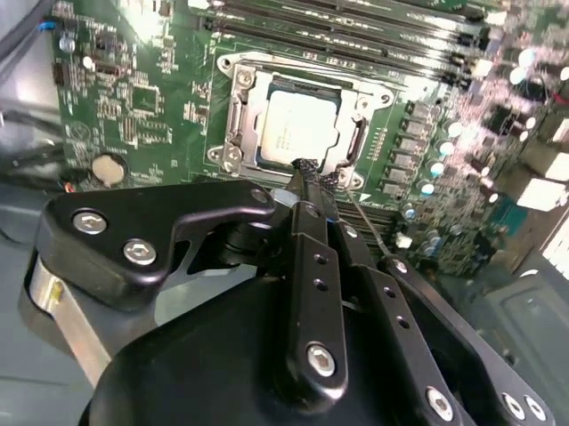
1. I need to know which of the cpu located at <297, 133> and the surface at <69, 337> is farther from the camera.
Given the cpu located at <297, 133> and the surface at <69, 337>, the farther one from the lens is the cpu located at <297, 133>.
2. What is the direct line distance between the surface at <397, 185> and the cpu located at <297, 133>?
The surface at <397, 185> and the cpu located at <297, 133> are 74 millimetres apart.
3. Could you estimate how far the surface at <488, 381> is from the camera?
In camera coordinates, the surface at <488, 381> has a depth of 81 millimetres.
